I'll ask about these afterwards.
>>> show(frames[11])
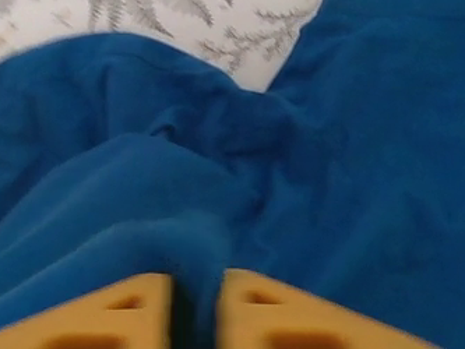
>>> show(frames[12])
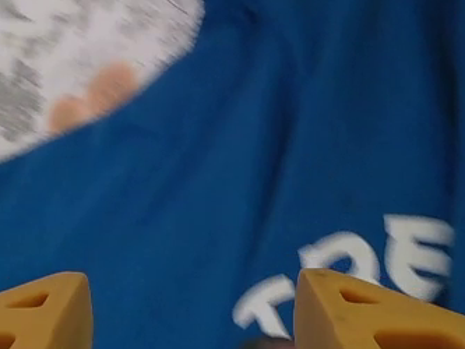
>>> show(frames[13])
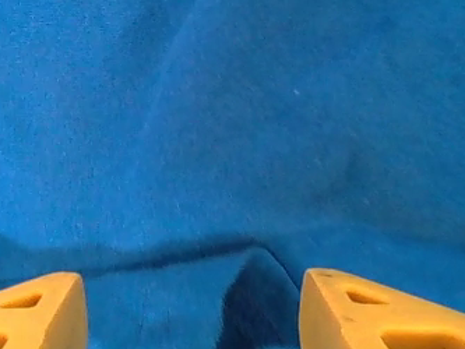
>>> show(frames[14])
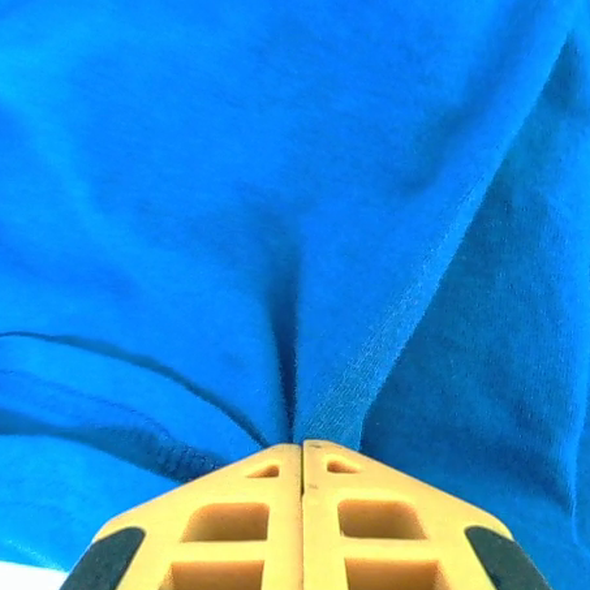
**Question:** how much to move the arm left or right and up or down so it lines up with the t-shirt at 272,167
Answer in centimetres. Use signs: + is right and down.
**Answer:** -0.6, -4.6

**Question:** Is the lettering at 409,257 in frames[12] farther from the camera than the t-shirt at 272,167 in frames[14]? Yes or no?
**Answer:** yes

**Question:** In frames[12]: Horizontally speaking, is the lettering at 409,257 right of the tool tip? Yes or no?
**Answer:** yes

